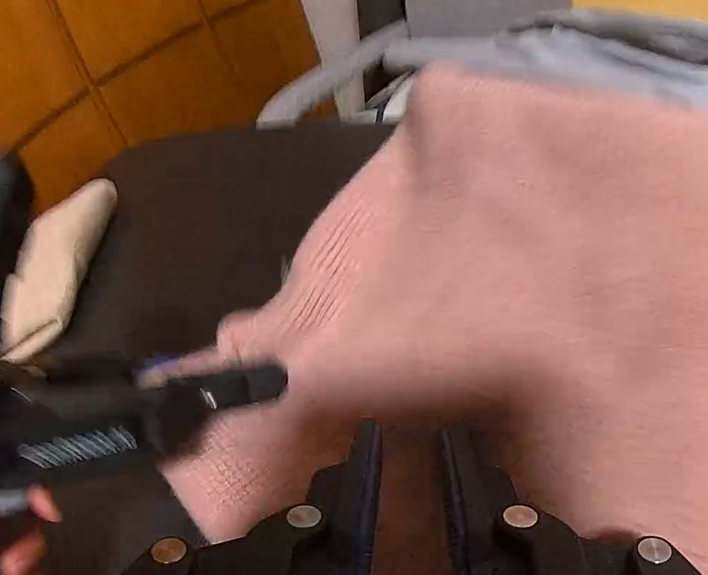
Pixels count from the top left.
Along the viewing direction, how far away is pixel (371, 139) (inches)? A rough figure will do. About 17 inches from the camera.
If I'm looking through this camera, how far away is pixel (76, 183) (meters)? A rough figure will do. Close to 0.88 meters.
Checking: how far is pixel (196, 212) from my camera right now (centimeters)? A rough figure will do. Somewhere near 44 centimeters.
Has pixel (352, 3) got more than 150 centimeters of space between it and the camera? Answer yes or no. No
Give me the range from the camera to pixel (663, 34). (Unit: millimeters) Roughly 472 millimeters from the viewpoint.
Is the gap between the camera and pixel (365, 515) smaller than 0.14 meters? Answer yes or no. Yes
